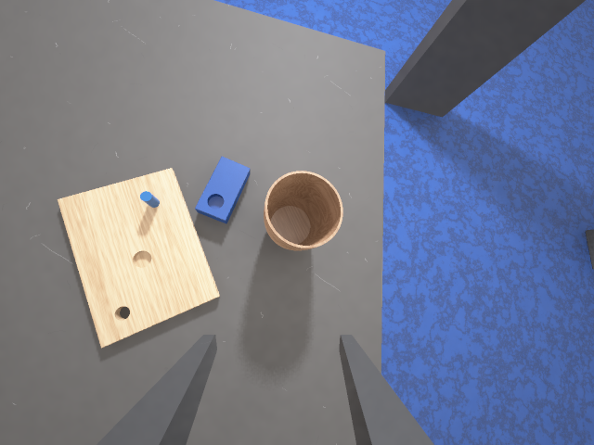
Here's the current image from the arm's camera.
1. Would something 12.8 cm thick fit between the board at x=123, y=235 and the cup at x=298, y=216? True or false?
False
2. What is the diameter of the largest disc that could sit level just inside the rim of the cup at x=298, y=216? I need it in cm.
About 6.0 cm
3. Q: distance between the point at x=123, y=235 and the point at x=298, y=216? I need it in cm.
About 16.6 cm
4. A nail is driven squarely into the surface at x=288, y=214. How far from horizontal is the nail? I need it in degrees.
About 90°
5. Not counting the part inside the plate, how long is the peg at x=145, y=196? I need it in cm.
About 2.0 cm
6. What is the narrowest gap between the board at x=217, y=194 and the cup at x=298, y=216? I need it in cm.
About 3.5 cm
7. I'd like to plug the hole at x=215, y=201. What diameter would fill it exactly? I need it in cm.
About 1.6 cm
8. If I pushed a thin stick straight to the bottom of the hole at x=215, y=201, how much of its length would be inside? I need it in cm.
About 0.7 cm
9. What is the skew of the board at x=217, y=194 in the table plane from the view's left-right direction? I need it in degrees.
About 70°
